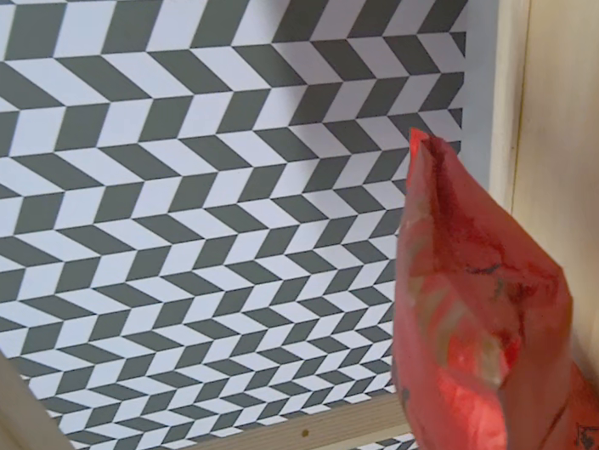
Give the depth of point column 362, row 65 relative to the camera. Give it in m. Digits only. 0.336
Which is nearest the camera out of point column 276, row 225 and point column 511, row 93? point column 511, row 93
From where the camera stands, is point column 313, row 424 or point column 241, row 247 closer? point column 313, row 424
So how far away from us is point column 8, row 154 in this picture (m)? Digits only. 0.366
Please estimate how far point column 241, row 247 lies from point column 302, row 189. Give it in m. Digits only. 0.062
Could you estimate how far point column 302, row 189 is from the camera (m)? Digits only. 0.391
